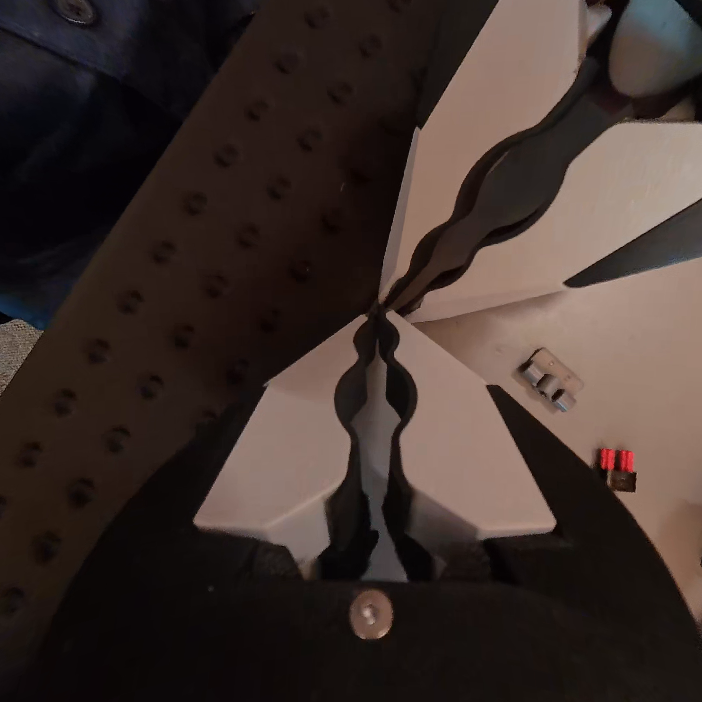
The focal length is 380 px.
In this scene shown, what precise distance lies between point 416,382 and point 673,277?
143 millimetres

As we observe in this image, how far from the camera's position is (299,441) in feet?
0.263

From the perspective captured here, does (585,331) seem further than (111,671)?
Yes

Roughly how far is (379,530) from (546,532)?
0.350 feet

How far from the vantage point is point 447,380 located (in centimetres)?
9.5

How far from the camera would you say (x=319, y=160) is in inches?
5.65

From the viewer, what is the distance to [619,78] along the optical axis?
0.088 metres

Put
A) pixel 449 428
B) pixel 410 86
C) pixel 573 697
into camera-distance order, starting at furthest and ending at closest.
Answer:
pixel 410 86 → pixel 449 428 → pixel 573 697

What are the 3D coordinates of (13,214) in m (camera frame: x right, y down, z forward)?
(-0.176, -0.072, 0.213)

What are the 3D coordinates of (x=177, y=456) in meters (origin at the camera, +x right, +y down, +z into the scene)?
(-0.034, 0.021, 0.079)

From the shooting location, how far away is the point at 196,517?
0.067 metres

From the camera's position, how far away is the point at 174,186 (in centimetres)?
14.6

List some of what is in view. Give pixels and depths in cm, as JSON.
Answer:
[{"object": "table", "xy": [658, 363], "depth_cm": 15.4}, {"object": "studded plate", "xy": [216, 240], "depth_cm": 14.4}]

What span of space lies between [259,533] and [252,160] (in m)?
0.132

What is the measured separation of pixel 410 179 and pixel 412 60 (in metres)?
0.068

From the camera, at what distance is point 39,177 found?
7.38 inches

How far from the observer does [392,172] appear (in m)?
0.142
